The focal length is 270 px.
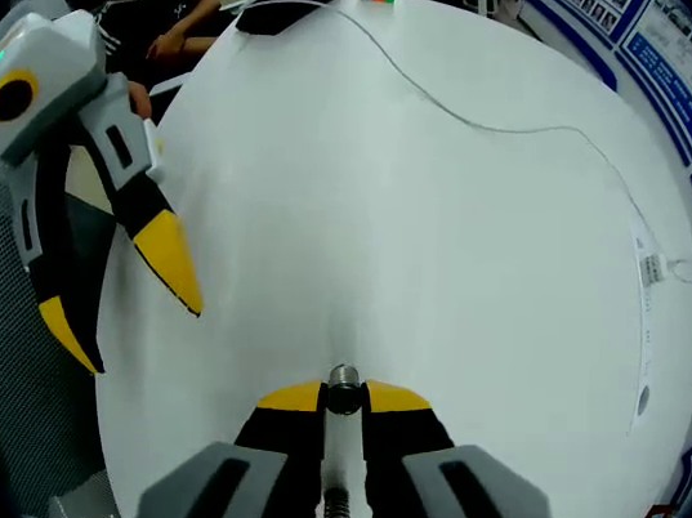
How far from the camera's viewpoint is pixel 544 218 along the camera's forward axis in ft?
0.631

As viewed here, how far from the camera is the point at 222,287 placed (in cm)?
16.3

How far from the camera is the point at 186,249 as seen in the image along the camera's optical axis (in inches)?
4.01

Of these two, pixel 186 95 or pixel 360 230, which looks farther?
pixel 186 95

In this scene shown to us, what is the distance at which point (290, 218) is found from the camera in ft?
0.587

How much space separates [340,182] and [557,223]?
198 millimetres

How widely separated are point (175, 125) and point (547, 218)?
0.354 m

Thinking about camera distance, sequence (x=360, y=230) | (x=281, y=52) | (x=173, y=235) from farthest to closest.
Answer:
(x=281, y=52)
(x=360, y=230)
(x=173, y=235)

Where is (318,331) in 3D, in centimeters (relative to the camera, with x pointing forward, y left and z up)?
(15.9, 1.6, -4.4)

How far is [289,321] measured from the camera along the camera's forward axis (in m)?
0.160

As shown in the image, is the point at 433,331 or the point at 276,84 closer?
the point at 433,331

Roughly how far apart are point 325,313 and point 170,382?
0.390 feet

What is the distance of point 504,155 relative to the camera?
20.8 cm

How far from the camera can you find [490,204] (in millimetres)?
191

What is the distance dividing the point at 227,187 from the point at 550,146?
32.7 cm

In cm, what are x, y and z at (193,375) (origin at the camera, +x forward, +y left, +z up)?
(14.6, 9.9, -7.6)

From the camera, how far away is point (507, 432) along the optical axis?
0.143 m

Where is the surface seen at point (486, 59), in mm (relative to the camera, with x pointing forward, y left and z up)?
(260, -192, 271)

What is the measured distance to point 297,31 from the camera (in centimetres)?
25.4

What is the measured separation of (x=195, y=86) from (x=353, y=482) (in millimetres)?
381

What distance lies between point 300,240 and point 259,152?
8.2 cm

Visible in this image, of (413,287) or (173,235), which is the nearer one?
(173,235)

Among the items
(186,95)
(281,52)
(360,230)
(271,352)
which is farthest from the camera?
(281,52)
